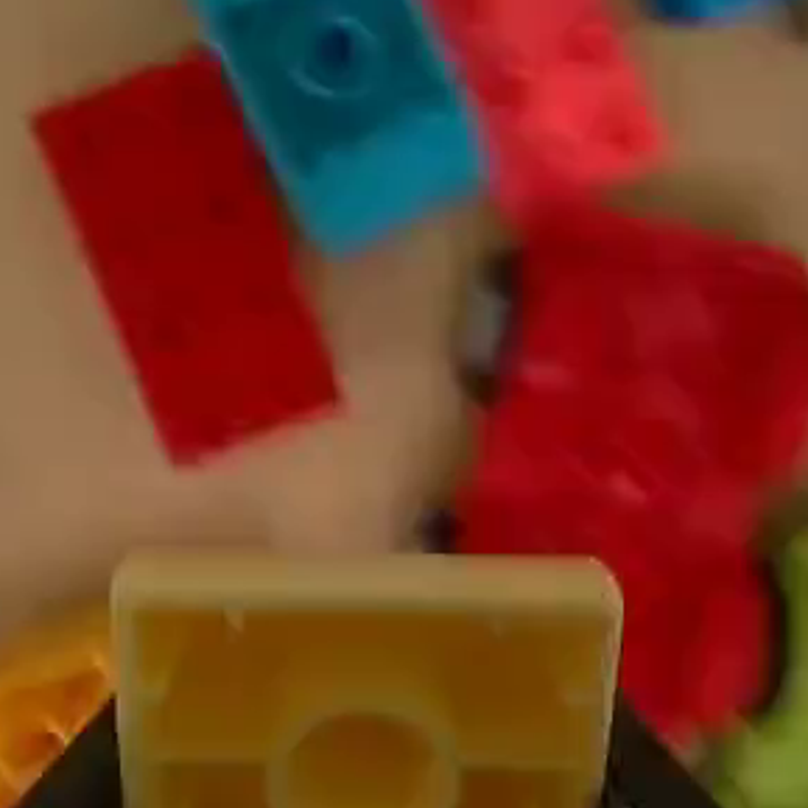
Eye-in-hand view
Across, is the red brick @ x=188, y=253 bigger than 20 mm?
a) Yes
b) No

a

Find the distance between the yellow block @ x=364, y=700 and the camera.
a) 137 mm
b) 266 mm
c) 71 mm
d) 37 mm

c

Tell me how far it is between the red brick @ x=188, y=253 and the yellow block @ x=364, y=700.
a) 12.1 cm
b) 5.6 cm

a

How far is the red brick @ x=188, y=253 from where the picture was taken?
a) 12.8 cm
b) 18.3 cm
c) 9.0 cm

b

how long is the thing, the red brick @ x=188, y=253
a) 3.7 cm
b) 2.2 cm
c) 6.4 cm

c

